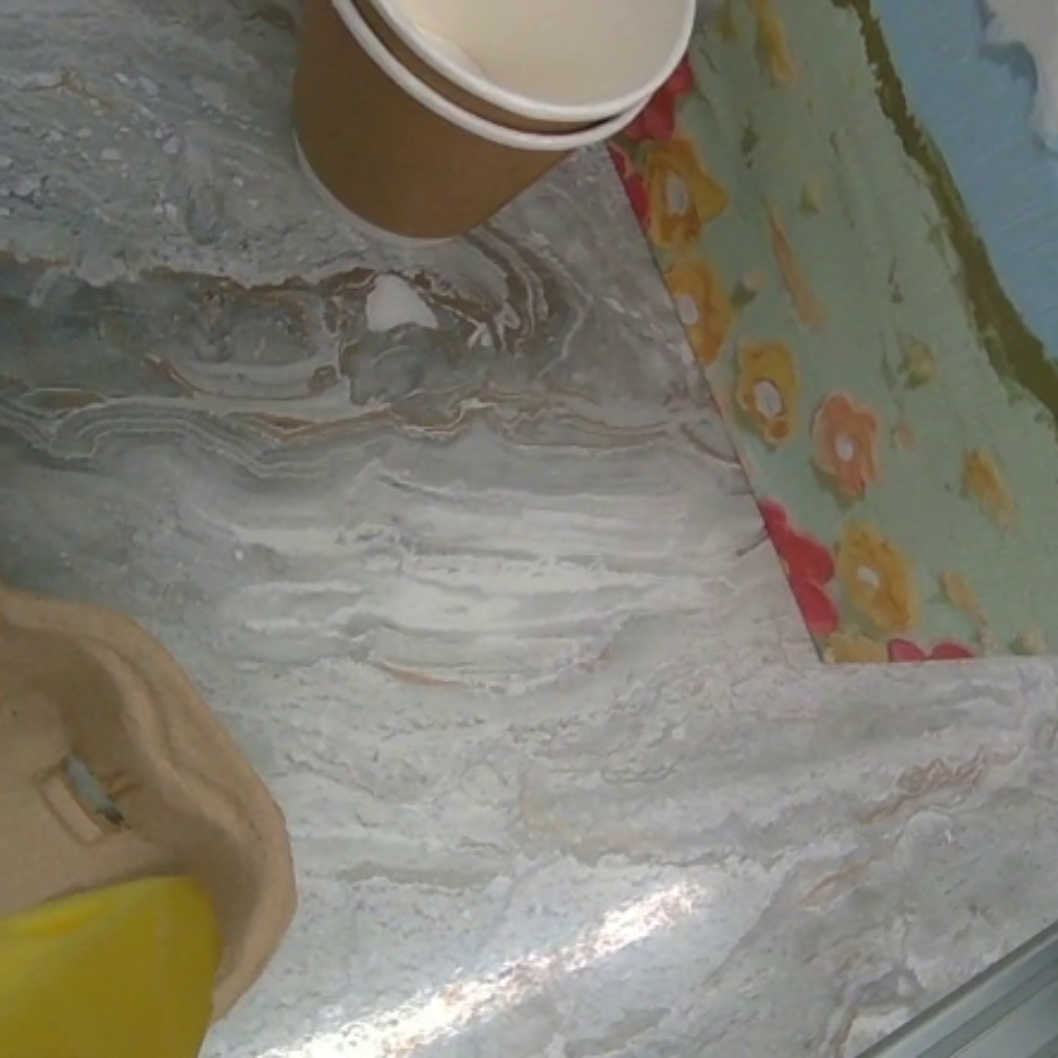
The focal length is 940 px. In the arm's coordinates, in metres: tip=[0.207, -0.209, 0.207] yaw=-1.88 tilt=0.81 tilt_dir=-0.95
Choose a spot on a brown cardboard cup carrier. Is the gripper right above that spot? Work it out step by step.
Brown cardboard cup carrier: pixel (63, 763)
Where the gripper would land: (305, 803)
Offset right in the image ≈ -0.058 m
Offset up in the image ≈ 0.012 m
Image right, in the arm's axes = (cos(yaw), sin(yaw)) = (cos(-1.88), sin(-1.88)) = (-0.304, -0.953)
Image up, in the arm's axes = (-sin(yaw), cos(yaw)) = (0.953, -0.304)
Move = offset right × image right + offset up × image up = -0.058 × (-0.304, -0.953) + 0.012 × (0.953, -0.304) = (0.029, 0.052) m
Goal = tip + move = (0.207, -0.209) + (0.029, 0.052) = (0.236, -0.157) m
Distance to move = √(0.029² + 0.052²) = 0.060 m
Lined up (within 0.02 m)? 0.060 ≥ 0.02, so no
